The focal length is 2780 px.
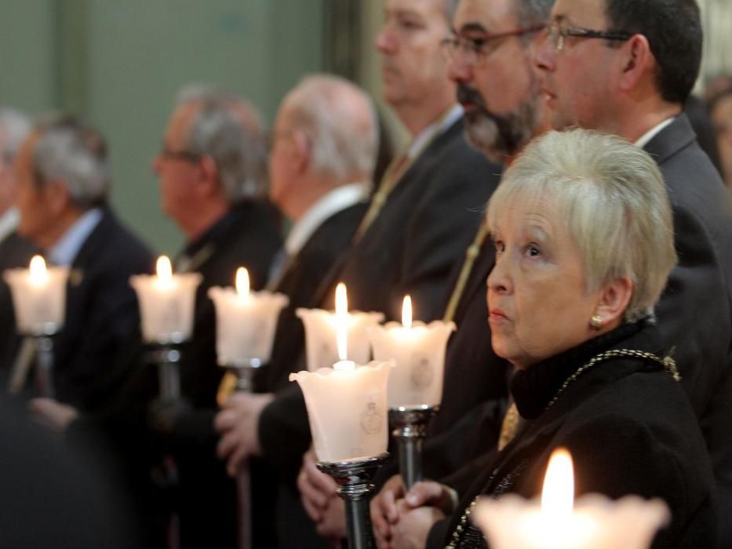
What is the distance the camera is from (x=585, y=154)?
14.7 feet

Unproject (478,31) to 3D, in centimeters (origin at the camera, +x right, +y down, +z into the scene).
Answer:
(26, -57, 655)

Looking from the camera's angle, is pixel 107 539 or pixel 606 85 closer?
pixel 107 539

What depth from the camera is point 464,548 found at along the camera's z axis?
4543 millimetres

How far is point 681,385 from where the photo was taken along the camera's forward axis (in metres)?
4.80

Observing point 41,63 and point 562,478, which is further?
point 41,63

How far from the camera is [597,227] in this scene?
14.3ft

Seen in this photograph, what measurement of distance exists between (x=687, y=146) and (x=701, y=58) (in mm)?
268

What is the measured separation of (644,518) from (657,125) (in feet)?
8.89

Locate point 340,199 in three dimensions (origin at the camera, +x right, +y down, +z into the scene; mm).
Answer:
(-86, -258, 9578)

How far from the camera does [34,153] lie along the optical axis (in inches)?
484

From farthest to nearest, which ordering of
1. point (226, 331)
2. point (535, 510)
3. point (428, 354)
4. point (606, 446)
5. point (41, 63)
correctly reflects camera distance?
point (41, 63) > point (226, 331) > point (428, 354) > point (606, 446) > point (535, 510)

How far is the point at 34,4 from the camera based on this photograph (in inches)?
652

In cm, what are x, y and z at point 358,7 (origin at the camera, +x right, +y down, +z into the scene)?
(-4, -144, 1502)

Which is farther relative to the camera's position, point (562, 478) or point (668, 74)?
point (668, 74)

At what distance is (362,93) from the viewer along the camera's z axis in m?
10.2

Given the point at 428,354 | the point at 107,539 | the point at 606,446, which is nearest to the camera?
the point at 107,539

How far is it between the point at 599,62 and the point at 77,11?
11.2 m

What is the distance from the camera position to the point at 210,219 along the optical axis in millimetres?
11234

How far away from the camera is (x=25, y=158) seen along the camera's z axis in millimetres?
12375

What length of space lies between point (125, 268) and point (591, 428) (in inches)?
303

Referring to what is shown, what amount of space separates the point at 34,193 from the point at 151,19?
4.08 m

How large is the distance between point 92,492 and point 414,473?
310 centimetres
